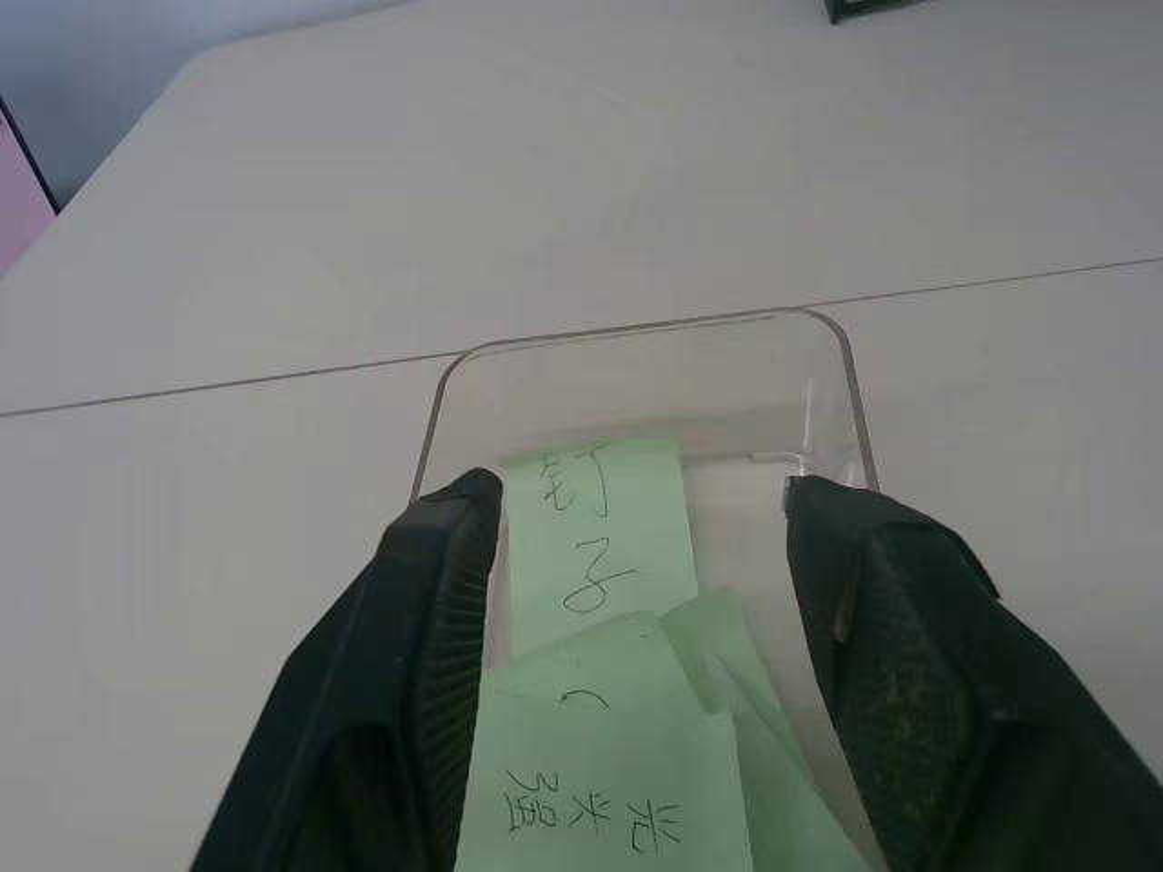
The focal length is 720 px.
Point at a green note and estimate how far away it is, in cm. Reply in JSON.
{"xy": [600, 527], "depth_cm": 20.6}
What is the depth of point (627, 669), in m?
0.162
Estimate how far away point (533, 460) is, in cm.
22.4
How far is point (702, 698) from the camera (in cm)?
16.0
